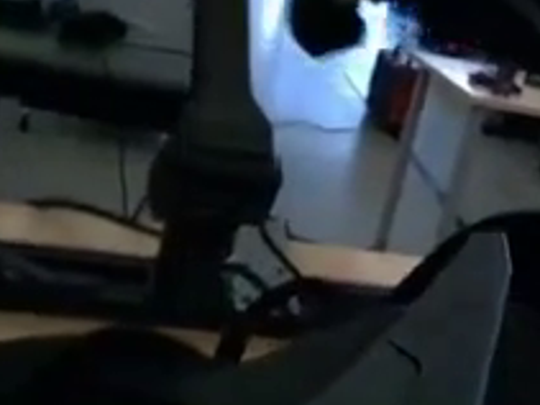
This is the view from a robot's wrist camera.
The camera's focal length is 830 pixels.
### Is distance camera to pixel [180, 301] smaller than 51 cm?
No

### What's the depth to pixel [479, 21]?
37.0 cm

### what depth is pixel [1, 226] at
76.1 cm

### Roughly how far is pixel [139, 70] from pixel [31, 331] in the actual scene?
43.1 cm

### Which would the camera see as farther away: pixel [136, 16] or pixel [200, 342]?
Pixel [136, 16]

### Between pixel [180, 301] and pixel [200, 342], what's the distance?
3.6 cm

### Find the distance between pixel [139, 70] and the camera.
98.7 cm

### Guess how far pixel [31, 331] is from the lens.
62.7 cm

